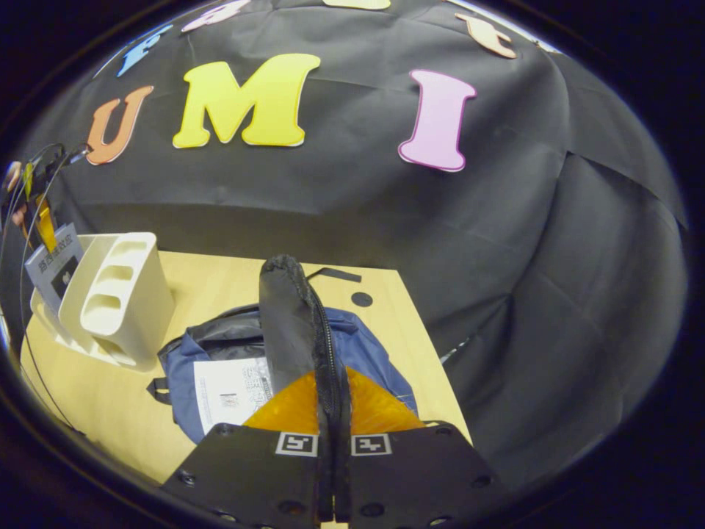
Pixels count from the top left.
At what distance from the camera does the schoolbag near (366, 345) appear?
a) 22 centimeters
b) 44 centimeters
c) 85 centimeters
b)
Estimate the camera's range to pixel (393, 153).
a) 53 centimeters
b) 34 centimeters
a)
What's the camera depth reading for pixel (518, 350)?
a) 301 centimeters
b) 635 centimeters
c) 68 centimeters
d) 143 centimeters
c)
